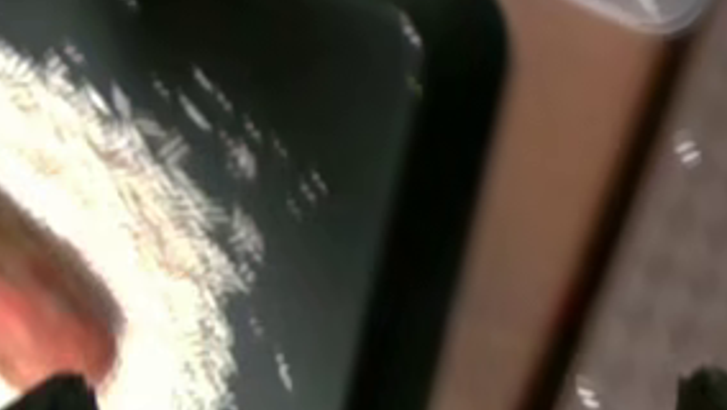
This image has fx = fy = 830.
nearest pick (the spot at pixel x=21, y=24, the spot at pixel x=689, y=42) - the spot at pixel x=21, y=24
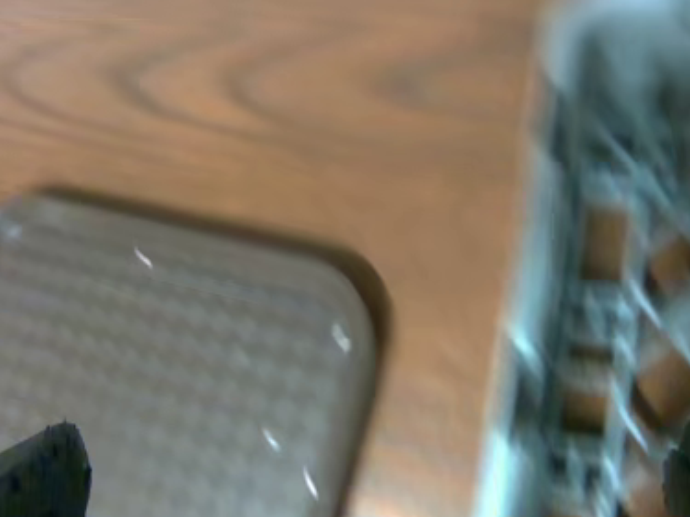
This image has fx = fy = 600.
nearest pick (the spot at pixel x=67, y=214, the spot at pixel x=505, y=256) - the spot at pixel x=505, y=256
